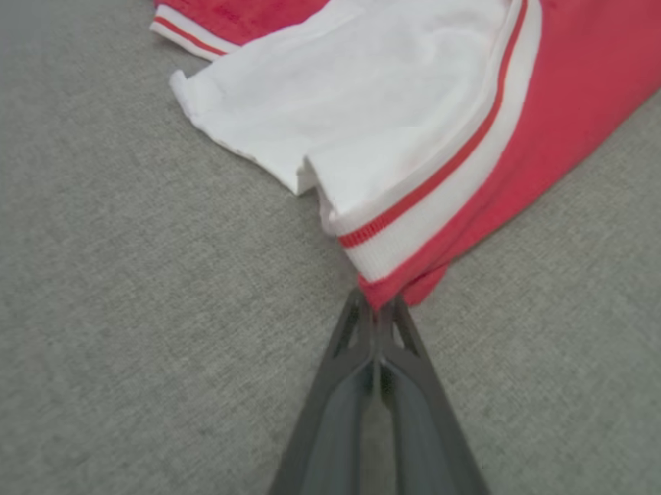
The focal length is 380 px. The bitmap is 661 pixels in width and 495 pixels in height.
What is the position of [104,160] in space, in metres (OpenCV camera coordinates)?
(-0.076, -0.030, 0.139)

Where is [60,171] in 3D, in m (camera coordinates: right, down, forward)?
(-0.089, -0.025, 0.137)

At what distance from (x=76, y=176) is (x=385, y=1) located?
0.134 meters

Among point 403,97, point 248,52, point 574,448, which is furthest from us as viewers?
point 248,52

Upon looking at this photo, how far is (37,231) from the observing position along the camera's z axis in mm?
123

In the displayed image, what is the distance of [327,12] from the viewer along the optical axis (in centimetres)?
16.7

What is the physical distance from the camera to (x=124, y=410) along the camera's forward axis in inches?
3.66

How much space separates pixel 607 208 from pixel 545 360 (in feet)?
0.225

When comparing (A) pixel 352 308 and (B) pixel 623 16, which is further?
(B) pixel 623 16

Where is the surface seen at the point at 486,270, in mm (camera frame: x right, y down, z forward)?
(49, 7, 112)

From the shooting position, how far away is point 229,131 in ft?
0.465

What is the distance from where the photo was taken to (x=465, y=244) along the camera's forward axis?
0.113m

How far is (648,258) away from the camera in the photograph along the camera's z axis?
11.7 cm

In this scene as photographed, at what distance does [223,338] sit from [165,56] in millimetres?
137

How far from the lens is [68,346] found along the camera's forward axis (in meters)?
0.102

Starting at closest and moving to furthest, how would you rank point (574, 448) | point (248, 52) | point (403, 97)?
point (574, 448)
point (403, 97)
point (248, 52)

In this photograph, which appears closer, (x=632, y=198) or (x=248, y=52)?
(x=632, y=198)

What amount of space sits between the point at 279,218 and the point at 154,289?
0.041 m

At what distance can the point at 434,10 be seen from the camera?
0.145 meters

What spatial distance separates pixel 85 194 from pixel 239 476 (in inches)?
3.94

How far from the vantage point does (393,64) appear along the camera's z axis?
0.447 ft

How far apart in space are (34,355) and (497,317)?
4.90 inches
